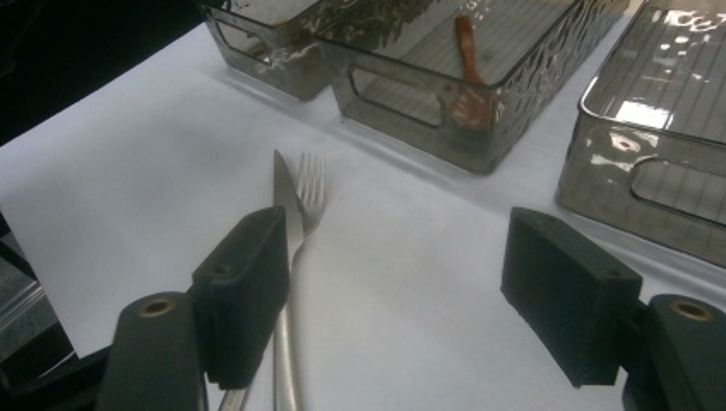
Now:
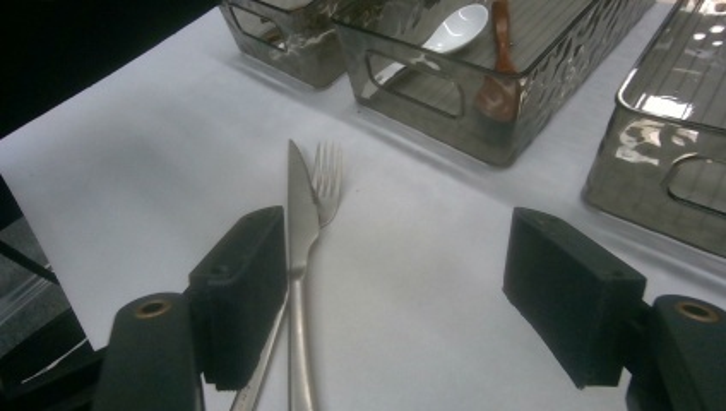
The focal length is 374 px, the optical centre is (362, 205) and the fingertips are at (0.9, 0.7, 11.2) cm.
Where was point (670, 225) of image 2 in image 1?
[637, 224]
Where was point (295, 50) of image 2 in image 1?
[280, 64]
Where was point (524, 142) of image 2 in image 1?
[504, 150]
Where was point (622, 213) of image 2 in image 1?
[593, 214]
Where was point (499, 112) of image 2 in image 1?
[476, 122]
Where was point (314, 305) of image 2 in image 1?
[299, 310]
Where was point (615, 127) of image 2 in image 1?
[580, 133]
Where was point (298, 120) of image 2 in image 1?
[284, 131]
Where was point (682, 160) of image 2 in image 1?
[641, 161]
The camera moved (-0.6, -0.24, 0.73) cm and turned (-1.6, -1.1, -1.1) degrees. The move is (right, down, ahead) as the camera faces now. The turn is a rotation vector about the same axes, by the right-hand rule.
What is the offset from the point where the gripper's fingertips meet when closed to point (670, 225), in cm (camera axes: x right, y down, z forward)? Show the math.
In image 1: (637, 224)
Lens distortion: small
Without the rotation = (637, 224) rotated by (1.6, 1.1, 1.1) degrees = (648, 219)
Disparity in x = 648 − 670 = -22 px
Pixels from centre = 648 − 362 = 286 px
Depth = (focal length × move right − pixels from centre × move ahead) / disparity = (374 × (-0.6) − 286 × 0.73) / (-22) = (-224.4 − 208.78) / (-22) = -433.18 / (-22) = 19.7 cm
Right of the camera ≈ 16.4 cm
Down from the camera ≈ 1.0 cm
Offset = (right, down, depth) − fingertips = (16.4, 1.0, 19.7) − (0.9, 0.7, 11.2) = (15.5, 0.3, 8.5) cm
Is that point where the fingertips would close? no
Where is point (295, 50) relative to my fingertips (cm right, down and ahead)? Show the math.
In image 1: (280, 64)
Lens distortion: small
Without the rotation = (280, 64) rotated by (1.6, 1.1, 1.1) degrees = (289, 51)
Disparity in x = 289 − 295 = -6 px, too small to triangulate
Estimated depth ≈ 32.9 cm
Right of the camera ≈ -6.0 cm
Down from the camera ≈ -13.8 cm
Offset = (right, down, depth) − fingertips = (-6.0, -13.8, 32.9) − (0.9, 0.7, 11.2) = (-6.9, -14.5, 21.7) cm
Is that point where the fingertips would close? no
